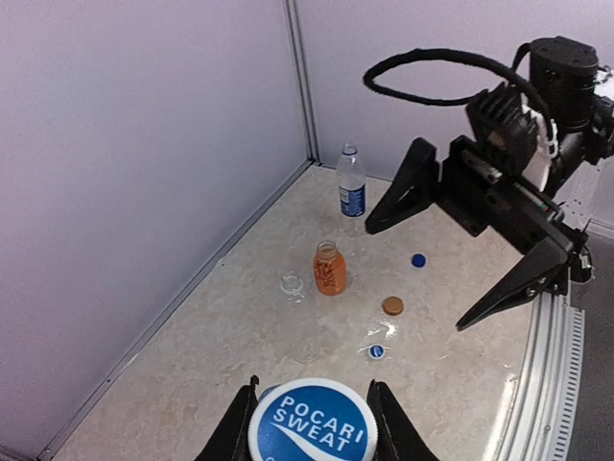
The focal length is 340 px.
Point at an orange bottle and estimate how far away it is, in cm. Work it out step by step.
Pixel: (329, 263)
Edge pixels: (314, 267), (345, 267)
Apparent size = 345 - 314 = 31 px
True size ≈ 6.2 cm
Distance = focal length * true size / apparent size = 340 * 6.2 / 31 = 68.0 cm
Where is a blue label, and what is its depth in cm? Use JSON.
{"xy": [312, 423], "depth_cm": 7.3}
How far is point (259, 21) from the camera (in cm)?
72.9
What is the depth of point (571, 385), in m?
0.442
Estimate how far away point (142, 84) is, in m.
0.534
